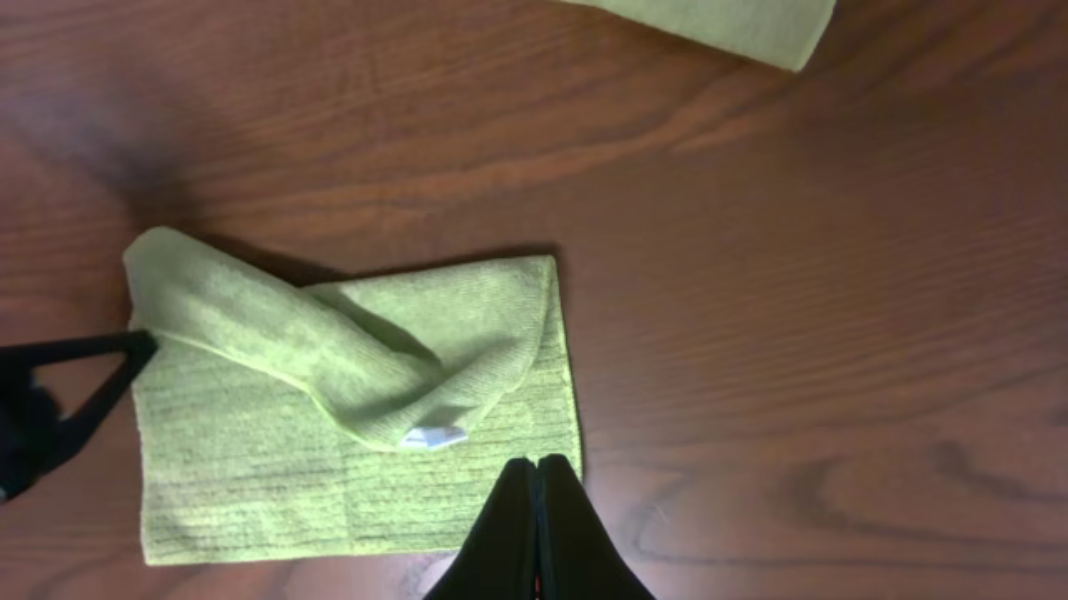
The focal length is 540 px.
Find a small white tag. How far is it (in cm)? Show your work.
Pixel: (428, 439)
Edges: (404, 438), (466, 438)
Span in pixels = 466 - 404 = 62 px
Actual span ≈ 3.5 cm
Depth = focal length · actual span / span in pixels = 540 · 3.5 / 62 = 30.5 cm
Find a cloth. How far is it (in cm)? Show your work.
Pixel: (306, 380)
Edges: (348, 282), (362, 553)
Span in pixels = √((362 - 348)² + (553 - 282)²) = 271 px
Actual span ≈ 17.1 cm
Depth = focal length · actual span / span in pixels = 540 · 17.1 / 271 = 34.1 cm
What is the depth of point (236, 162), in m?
0.360
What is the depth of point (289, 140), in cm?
35.2
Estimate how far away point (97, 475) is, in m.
0.380
